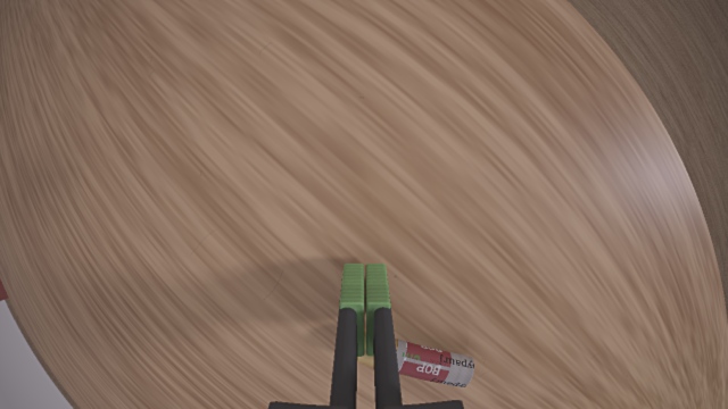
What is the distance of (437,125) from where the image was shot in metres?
0.103

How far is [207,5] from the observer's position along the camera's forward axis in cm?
10.4

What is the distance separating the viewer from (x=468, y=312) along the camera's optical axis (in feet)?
0.367

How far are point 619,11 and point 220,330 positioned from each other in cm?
170.3

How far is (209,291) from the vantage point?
0.123m

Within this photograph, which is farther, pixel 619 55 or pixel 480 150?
pixel 619 55

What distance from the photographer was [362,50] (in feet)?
0.334

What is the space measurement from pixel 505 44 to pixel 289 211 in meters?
0.108

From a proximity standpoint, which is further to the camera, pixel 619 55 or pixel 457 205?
pixel 619 55

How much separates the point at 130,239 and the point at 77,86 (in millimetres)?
112

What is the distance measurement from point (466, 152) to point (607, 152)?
0.221ft

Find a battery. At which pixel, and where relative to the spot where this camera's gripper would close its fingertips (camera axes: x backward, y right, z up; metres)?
(428, 364), offset (0.007, 0.025, -0.030)

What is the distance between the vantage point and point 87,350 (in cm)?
15.0

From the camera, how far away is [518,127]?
10.0cm

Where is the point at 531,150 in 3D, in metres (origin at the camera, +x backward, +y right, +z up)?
(-0.101, 0.064, 0.021)

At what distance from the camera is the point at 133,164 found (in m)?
0.119

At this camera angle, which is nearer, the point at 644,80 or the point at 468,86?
the point at 468,86

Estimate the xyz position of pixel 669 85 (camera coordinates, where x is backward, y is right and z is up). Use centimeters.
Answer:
(-80.9, 148.4, 57.7)
